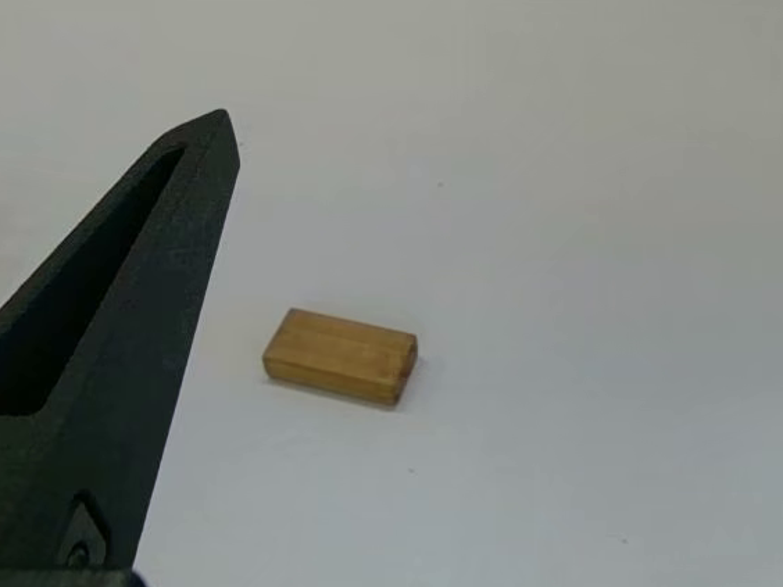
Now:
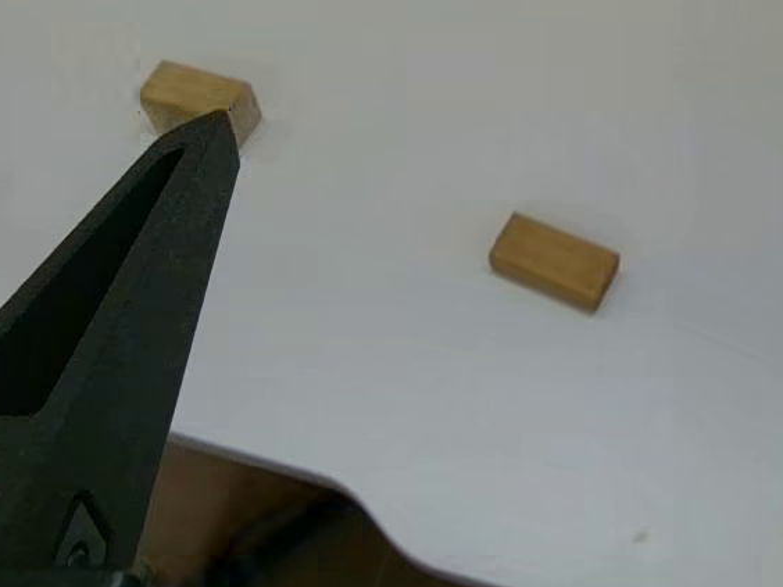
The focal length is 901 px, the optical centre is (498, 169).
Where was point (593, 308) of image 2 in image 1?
[392, 402]
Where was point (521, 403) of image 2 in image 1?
[310, 524]
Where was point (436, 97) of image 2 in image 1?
hidden
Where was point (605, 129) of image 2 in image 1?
[389, 218]
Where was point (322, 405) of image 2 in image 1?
hidden
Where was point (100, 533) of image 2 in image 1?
on the gripper
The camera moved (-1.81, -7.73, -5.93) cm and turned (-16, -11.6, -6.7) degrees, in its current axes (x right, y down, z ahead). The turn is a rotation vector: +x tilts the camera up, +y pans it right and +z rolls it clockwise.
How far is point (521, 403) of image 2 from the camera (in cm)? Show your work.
Match in image 1: (310, 524)
Lens distortion: small
With the camera's turn undone = (310, 524) rotated by (16, 11.6, 6.7) degrees = (479, 239)
Disparity in y = 239 - 403 = -164 px
Pixels from centre = 239 - 169 = 70 px
Depth = (focal length * move down - pixels from centre * move ahead) / disparity = (901 * (-7.73) - 70 * (-5.93)) / (-164) = (-6964.73 - (-415.1)) / (-164) = -6549.63 / (-164) = 39.9 cm
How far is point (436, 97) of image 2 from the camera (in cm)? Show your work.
Match in image 1: hidden, so can't triangulate
Estimated depth: about 51.0 cm
